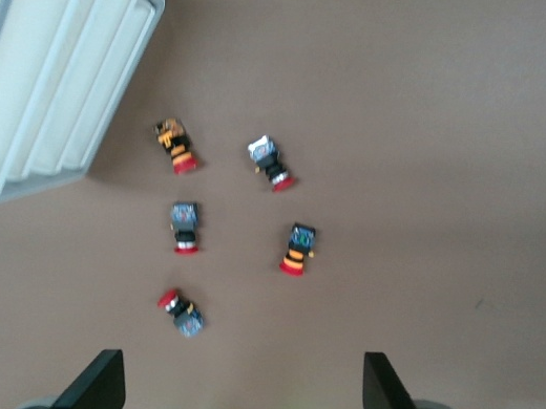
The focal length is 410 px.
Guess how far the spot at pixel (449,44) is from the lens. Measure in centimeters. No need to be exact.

56

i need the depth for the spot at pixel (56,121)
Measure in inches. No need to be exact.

19

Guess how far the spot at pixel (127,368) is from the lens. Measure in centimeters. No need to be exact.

70

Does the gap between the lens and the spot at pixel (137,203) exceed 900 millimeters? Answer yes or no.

no

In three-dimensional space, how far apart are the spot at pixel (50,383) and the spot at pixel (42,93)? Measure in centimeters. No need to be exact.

55

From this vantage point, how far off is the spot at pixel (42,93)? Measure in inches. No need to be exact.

17

